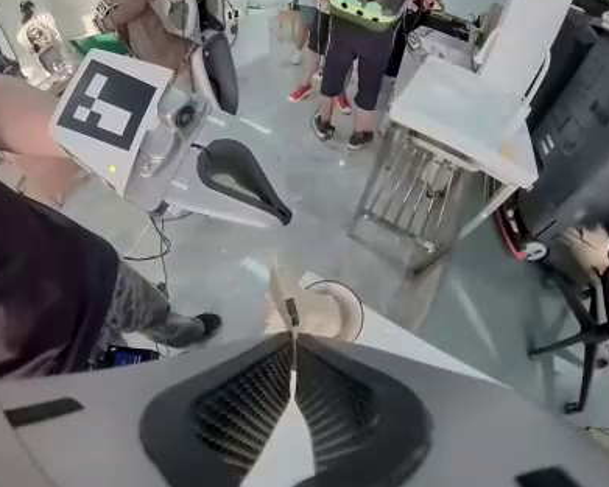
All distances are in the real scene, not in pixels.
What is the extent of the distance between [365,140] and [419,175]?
1.561 feet

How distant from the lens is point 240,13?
1.887 m

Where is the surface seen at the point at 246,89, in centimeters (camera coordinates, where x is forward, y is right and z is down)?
(197.6, -55.8, -149.6)

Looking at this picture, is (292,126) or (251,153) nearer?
(251,153)

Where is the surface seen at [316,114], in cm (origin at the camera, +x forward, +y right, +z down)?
(180.8, 11.1, -108.4)

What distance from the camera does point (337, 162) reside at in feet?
5.148

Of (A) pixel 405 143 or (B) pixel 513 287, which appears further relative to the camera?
(A) pixel 405 143

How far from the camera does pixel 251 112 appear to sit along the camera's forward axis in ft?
5.897

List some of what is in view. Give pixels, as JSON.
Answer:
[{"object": "cup", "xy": [334, 311]}, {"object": "toothbrush", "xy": [287, 302]}]

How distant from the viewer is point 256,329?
3.535ft

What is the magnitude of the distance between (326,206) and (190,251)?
0.826 metres

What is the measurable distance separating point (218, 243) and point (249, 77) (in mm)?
1953

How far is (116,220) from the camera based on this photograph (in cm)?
127.6

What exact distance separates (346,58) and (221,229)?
120.6 cm

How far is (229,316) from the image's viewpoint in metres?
1.094

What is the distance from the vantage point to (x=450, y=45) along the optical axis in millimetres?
1061

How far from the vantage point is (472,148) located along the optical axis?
0.561 m

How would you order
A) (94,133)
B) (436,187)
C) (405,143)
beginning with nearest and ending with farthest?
(94,133) → (436,187) → (405,143)
